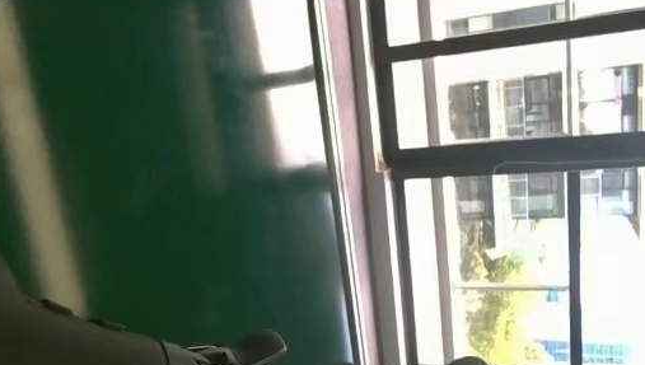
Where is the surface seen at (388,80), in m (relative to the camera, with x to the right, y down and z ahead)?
(0.362, -0.544, 3.028)

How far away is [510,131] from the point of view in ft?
9.35

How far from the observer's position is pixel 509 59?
2.85 m

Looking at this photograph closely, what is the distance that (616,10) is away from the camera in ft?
8.60

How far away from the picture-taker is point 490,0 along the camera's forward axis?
9.475ft

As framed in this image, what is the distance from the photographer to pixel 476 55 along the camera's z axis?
2.92m

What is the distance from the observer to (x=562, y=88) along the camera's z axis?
8.966 feet

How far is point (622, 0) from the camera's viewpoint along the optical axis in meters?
2.61

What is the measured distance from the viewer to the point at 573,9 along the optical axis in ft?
8.90

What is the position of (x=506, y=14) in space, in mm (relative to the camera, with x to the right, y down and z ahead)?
(944, -851, 2851)

